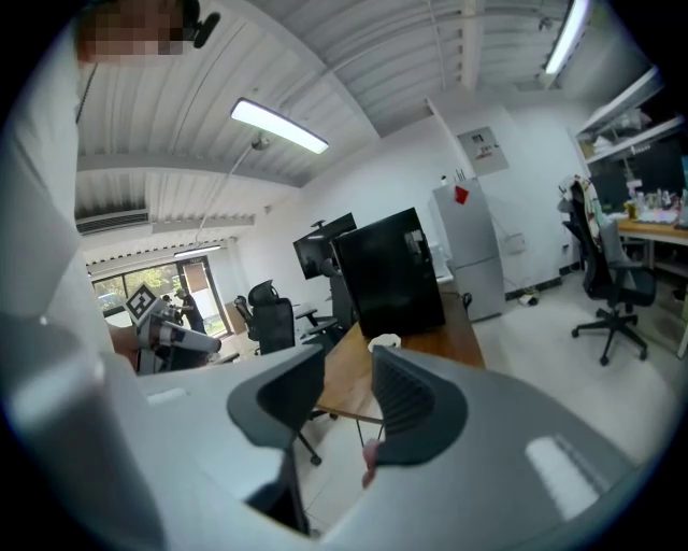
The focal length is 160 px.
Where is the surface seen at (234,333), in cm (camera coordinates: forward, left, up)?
(420.2, 336.9, -190.4)

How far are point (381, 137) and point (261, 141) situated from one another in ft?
5.661

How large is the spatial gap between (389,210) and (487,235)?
1.291 meters

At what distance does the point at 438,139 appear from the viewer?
163.7cm

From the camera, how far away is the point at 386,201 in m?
2.178

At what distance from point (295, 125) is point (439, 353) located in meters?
2.036

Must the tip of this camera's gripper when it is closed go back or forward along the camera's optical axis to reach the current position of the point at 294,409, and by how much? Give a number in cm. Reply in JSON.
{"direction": "back", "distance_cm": 4.4}

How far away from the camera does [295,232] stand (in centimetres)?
315.7

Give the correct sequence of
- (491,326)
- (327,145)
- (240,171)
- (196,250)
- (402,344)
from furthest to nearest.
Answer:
(196,250), (240,171), (327,145), (491,326), (402,344)

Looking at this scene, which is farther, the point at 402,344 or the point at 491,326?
the point at 491,326

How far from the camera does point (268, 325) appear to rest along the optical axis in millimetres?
1071

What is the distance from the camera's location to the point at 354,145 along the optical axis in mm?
2229

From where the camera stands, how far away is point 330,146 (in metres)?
2.155

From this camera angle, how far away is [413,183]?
194.3 centimetres

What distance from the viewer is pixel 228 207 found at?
2.839 metres

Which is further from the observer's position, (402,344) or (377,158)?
(377,158)

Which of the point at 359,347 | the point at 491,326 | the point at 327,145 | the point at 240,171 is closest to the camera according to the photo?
the point at 359,347

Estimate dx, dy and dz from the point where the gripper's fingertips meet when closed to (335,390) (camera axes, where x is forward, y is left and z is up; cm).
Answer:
(34.3, 2.4, -32.9)

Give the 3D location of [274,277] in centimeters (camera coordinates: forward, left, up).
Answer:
(373.1, 171.3, -15.7)

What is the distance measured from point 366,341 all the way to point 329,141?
2632mm

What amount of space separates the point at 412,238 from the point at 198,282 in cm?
573.6

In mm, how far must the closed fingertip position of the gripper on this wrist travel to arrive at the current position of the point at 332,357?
631

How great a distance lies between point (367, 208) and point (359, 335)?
79.72 inches

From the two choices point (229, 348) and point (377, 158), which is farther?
point (229, 348)

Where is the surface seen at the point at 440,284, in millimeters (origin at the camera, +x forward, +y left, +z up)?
(1053, -672, -100)

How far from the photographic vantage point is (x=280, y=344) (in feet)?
3.235

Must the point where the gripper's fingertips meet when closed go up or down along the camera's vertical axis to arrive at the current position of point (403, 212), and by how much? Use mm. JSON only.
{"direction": "up", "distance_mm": 263}
